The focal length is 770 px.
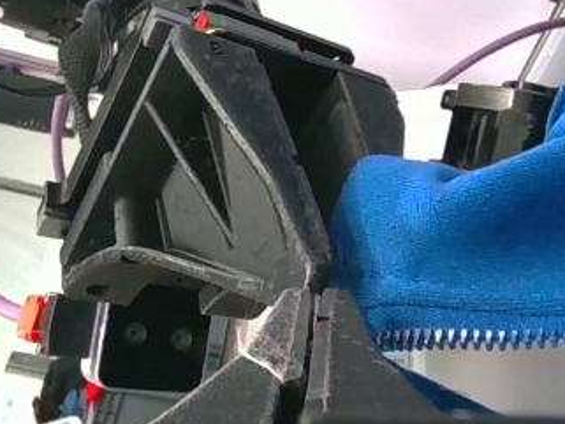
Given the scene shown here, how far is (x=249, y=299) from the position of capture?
0.186m

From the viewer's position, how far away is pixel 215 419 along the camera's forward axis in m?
0.082

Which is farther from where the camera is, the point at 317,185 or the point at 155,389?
the point at 155,389

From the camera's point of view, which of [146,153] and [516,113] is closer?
[146,153]

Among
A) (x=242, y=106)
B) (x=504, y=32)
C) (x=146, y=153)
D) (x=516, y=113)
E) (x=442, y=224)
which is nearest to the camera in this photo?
(x=442, y=224)

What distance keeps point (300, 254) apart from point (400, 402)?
0.073 m

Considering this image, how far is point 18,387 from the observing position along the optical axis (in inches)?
109.42

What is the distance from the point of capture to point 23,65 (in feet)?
2.752

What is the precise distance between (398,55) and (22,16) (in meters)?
0.615

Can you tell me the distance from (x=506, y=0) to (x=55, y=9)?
605 millimetres

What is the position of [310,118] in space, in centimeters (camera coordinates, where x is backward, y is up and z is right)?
(-21.9, 2.7, 0.9)

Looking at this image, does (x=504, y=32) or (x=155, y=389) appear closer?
(x=155, y=389)

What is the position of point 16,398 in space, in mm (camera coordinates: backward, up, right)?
(-2758, -652, -920)

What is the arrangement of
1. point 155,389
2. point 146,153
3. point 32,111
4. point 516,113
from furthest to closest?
point 32,111 > point 516,113 > point 155,389 > point 146,153

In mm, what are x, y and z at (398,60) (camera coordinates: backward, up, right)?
(-836, 167, 130)

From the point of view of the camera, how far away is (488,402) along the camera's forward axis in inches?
27.85

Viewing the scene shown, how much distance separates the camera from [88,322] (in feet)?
0.944

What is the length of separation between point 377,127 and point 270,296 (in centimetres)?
6.1

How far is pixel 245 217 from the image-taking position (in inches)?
6.96

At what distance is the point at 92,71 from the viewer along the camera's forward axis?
276 millimetres

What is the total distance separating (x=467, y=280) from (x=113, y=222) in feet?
0.387

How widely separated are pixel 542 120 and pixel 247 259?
1.057 ft

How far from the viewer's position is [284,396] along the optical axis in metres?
0.092
